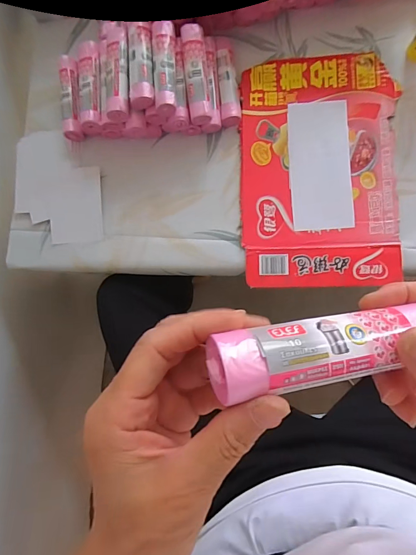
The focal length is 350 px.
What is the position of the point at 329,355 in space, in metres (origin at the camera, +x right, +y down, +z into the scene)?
(0.053, 0.034, 0.152)

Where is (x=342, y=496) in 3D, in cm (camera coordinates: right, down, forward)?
(11.4, 18.6, 29.4)

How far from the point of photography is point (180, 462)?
14.8 centimetres

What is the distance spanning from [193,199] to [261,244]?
0.116 m

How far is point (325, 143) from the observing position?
0.469m

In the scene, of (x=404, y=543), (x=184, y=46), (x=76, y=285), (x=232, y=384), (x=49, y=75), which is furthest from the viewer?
(x=76, y=285)

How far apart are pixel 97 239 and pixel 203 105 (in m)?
0.229

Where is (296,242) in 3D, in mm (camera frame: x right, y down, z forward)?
(118, -47, 461)

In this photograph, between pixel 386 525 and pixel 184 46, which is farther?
pixel 184 46

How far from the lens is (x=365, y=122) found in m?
0.463

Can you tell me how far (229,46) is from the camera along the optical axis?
0.478 meters

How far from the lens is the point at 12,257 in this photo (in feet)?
1.634

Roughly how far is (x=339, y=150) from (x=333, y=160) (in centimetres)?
1.6

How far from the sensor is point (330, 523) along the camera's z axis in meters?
0.280

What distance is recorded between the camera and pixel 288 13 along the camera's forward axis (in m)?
0.489

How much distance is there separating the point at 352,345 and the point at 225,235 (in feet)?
1.088

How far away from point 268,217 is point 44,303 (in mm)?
477

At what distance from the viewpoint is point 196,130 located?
1.568 feet

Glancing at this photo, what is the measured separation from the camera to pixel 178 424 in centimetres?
18.2

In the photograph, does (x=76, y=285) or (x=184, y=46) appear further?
(x=76, y=285)

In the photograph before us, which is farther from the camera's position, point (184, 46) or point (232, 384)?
point (184, 46)

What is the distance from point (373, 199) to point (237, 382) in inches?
15.72

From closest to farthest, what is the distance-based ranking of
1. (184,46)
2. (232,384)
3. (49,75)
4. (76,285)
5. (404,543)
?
(232,384) → (404,543) → (184,46) → (49,75) → (76,285)
